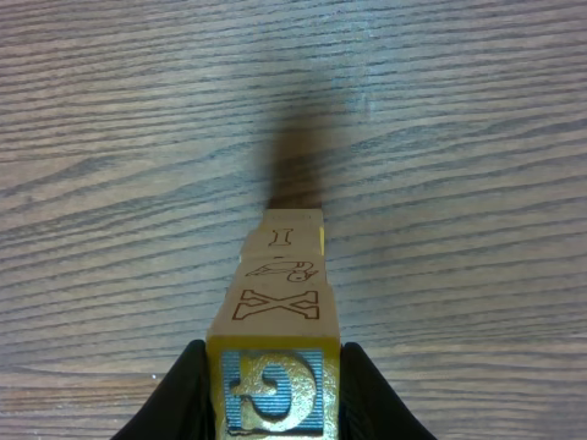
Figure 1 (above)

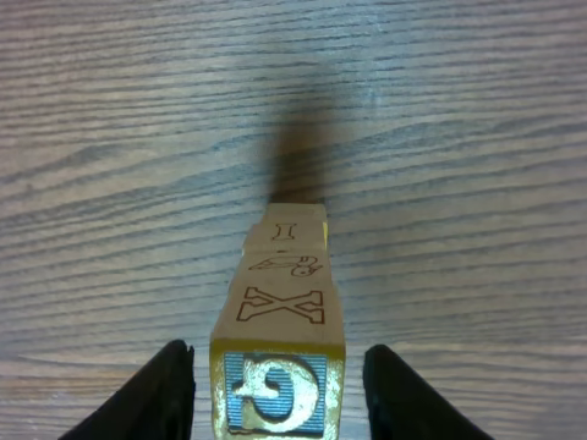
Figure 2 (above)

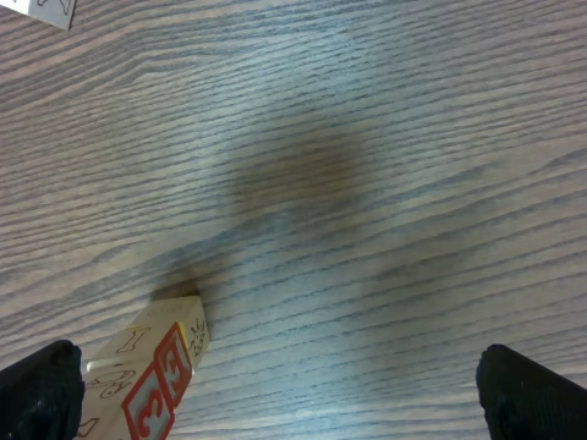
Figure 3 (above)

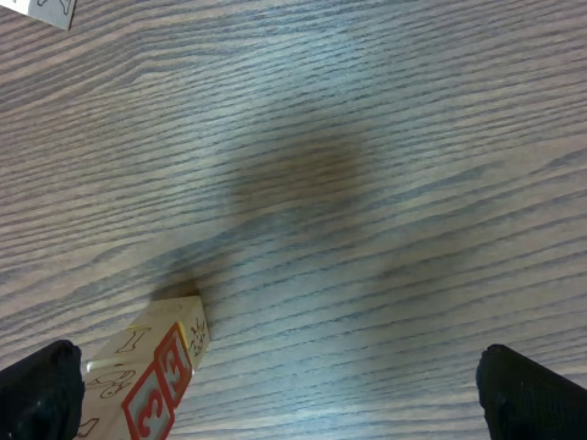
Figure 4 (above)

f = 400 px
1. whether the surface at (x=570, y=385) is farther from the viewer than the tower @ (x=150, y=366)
no
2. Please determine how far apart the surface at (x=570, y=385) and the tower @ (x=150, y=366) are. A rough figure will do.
14 centimeters
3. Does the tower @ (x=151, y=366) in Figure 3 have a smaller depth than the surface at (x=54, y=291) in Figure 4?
yes
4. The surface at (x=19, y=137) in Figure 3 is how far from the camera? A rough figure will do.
20 centimeters
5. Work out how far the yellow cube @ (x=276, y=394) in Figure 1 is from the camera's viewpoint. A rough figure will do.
9 centimeters
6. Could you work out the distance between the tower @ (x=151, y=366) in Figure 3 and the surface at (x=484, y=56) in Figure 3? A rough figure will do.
20 centimeters
